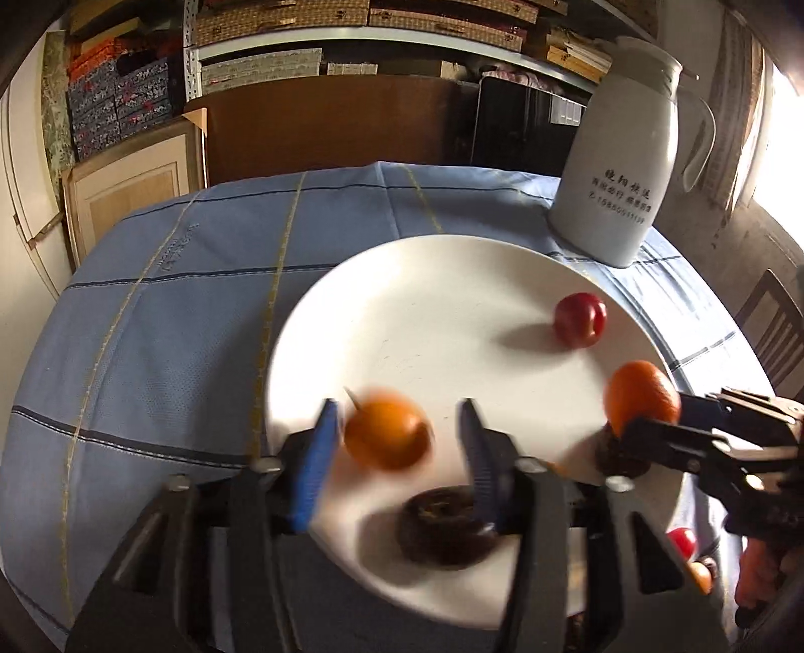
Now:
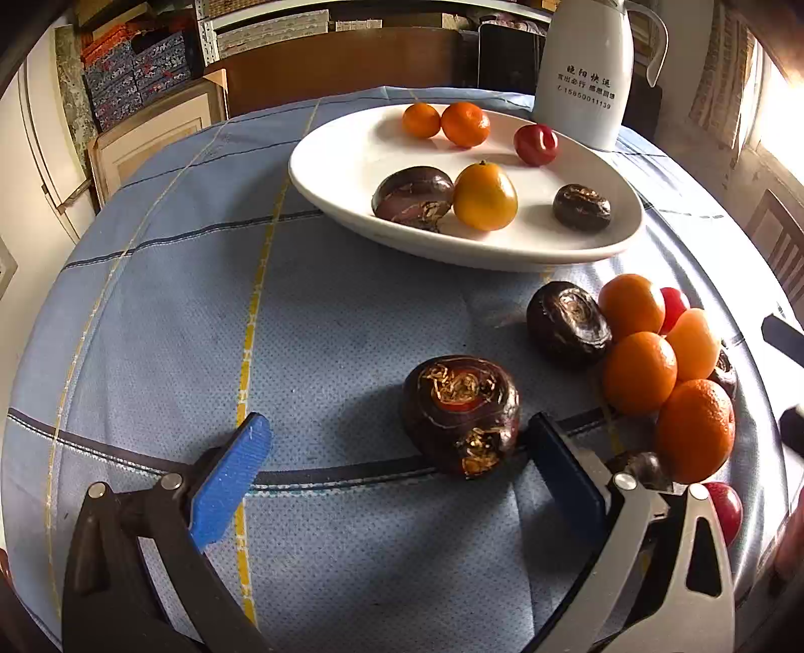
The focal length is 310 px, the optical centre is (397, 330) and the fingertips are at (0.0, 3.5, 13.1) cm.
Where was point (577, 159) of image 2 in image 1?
[616, 331]
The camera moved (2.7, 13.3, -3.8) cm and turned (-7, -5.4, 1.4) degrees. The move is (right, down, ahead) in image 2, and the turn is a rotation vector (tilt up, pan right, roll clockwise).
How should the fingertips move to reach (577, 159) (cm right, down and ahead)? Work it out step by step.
Same point in image 1: (616, 331)
Lens distortion: too large to triangulate
Depth ≈ 21.6 cm
Right of the camera ≈ 16.5 cm
Down from the camera ≈ -15.6 cm
Offset = (right, down, depth) - fingertips = (16.5, -15.6, 21.6) - (0.0, 3.5, 13.1) = (16.5, -19.1, 8.5) cm
Between the fingers? no
